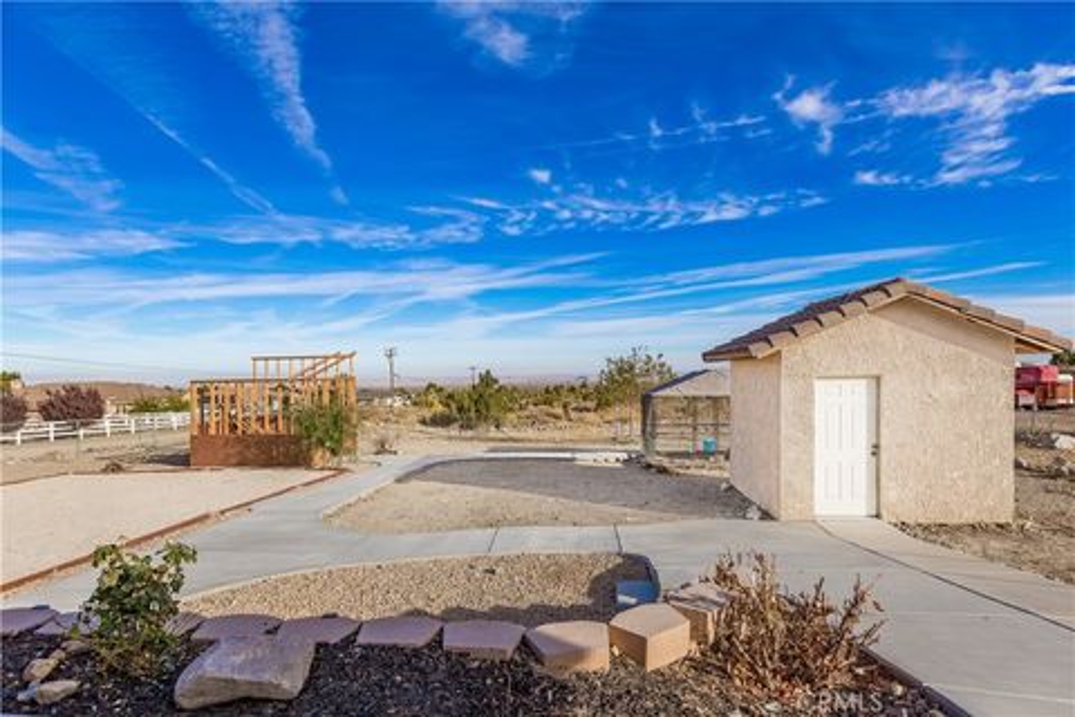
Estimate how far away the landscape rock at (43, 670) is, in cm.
401.2
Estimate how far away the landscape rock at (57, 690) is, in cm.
373.0
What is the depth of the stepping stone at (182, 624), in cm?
466.8
